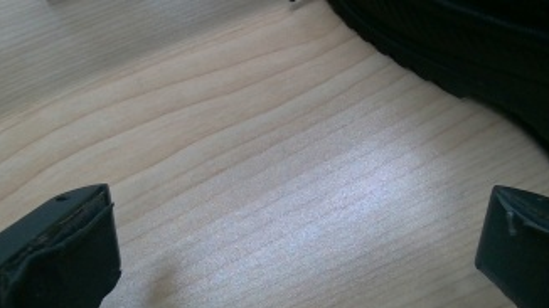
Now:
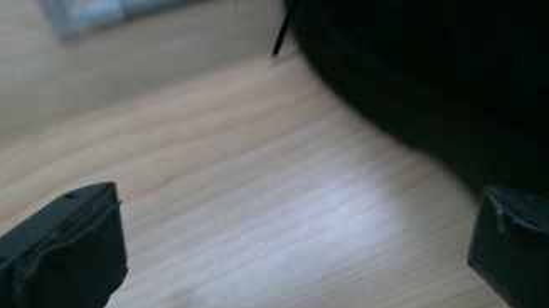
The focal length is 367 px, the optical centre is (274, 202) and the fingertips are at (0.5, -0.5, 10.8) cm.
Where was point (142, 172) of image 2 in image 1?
[147, 141]
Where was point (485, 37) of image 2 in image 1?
out of view
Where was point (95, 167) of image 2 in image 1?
[93, 139]
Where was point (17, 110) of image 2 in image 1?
[5, 81]
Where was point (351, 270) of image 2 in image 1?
[398, 243]
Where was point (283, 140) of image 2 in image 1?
[308, 95]
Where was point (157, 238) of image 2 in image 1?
[167, 215]
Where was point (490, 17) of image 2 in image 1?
out of view
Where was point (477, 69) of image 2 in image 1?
out of view
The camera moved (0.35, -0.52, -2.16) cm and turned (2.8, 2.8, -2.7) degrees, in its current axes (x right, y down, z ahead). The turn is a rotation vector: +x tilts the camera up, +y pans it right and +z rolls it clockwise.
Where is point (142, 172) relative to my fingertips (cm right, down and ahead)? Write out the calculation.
Same point in image 1: (147, 141)
Lens distortion: small
Corrected for the turn = (147, 141) rotated by (-2.8, -2.8, 2.7) degrees = (130, 152)
Disparity in y = 152 - 172 = -20 px
Pixels from centre = 152 - 202 = -50 px
Depth = (focal length * move down - pixels from centre * move ahead) / disparity = (367 * (-0.52) - (-50) * (-2.16)) / (-20) = (-190.84 - 108) / (-20) = -298.84 / (-20) = 14.9 cm
Right of the camera = (x - centre x) * depth / focal length = (142 - 274) * 14.9 / 367 = -5.4 cm
Down from the camera = (y - centre y) * depth / focal length = (172 - 202) * 14.9 / 367 = -1.2 cm
Offset = (right, down, depth) - fingertips = (-5.4, -1.2, 14.9) - (0.5, -0.5, 10.8) = (-5.9, -0.7, 4.1) cm
Between the fingers? no
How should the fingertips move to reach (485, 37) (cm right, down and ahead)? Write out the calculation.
Same point in image 1: out of view, so can't triangulate
Depth by eye ≈ 12.7 cm
Right of the camera = (x - centre x) * depth / focal length = (485 - 274) * 12.7 / 367 = 7.3 cm
Down from the camera = (y - centre y) * depth / focal length = (37 - 202) * 12.7 / 367 = -5.7 cm
Offset = (right, down, depth) - fingertips = (7.3, -5.7, 12.7) - (0.5, -0.5, 10.8) = (6.8, -5.2, 1.9) cm
Between the fingers? no
